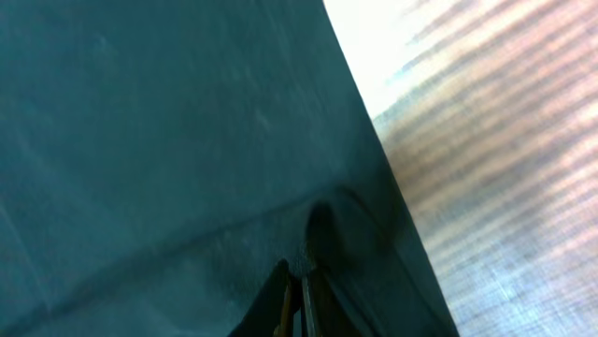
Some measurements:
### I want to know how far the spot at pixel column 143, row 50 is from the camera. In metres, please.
That's 0.136 m.

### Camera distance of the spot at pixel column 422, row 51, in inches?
4.3 in from the camera.

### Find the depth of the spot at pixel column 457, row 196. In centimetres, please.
Approximately 11.2 cm.

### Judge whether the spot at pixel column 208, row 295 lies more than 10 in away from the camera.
No

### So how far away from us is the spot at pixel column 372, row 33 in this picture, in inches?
4.5 in from the camera.

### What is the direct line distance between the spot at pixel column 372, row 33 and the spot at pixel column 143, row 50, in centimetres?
About 10.0 cm apart.

